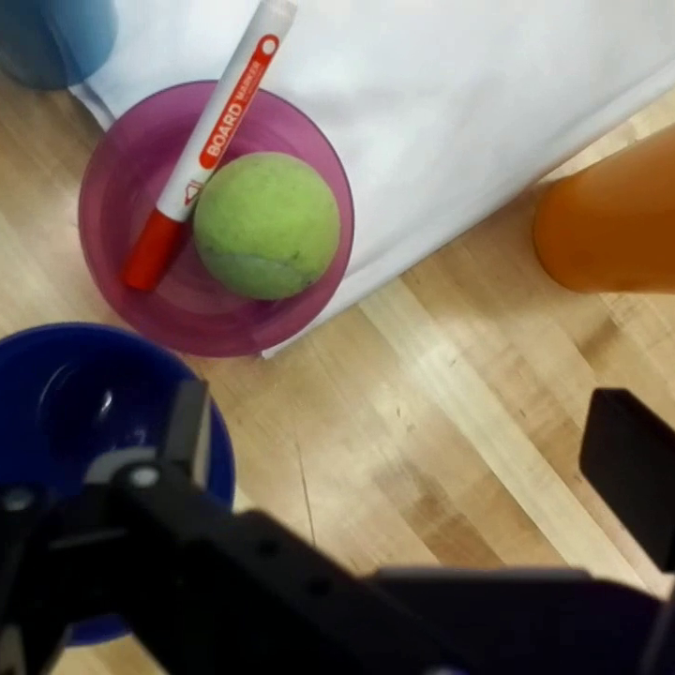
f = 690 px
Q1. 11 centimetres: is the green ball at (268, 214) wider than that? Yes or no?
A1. No.

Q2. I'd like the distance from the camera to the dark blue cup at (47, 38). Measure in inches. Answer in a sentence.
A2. Looking through the camera, the dark blue cup at (47, 38) is about 10.6 inches away.

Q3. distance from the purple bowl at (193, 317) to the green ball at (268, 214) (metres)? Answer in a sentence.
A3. Measured point to point, the purple bowl at (193, 317) and the green ball at (268, 214) are 0.062 metres apart.

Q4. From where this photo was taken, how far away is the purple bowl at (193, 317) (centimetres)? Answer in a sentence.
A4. The depth of the purple bowl at (193, 317) is 31.3 centimetres.

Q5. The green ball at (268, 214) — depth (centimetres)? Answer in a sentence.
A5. The green ball at (268, 214) has a depth from the camera of 28.1 centimetres.

